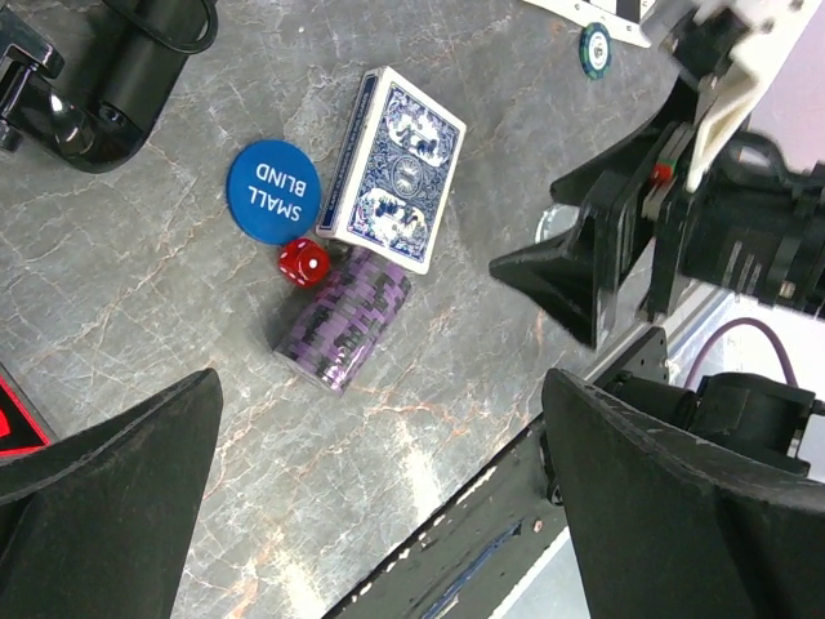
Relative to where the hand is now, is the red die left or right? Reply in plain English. Left for the red die.
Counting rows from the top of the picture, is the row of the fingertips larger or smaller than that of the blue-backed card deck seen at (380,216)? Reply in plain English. The row number is larger for the fingertips.
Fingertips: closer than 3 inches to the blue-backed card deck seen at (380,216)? no
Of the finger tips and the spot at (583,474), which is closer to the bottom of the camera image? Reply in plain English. The spot at (583,474) is closer to the bottom edge than the finger tips.
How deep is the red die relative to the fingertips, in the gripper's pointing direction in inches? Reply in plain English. The red die is 4.2 inches ahead.
